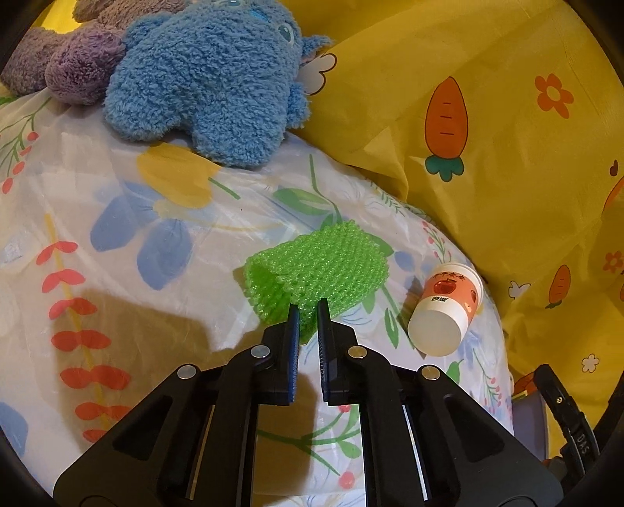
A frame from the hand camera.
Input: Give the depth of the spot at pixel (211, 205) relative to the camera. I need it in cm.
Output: 14.8 centimetres
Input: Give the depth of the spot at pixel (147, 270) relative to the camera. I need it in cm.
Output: 10.3 centimetres
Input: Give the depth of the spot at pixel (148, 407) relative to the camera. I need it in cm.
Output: 4.6 centimetres
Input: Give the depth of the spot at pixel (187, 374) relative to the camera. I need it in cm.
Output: 6.3 centimetres
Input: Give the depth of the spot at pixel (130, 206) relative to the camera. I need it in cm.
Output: 11.1 centimetres
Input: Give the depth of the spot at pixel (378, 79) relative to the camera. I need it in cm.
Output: 17.8 centimetres
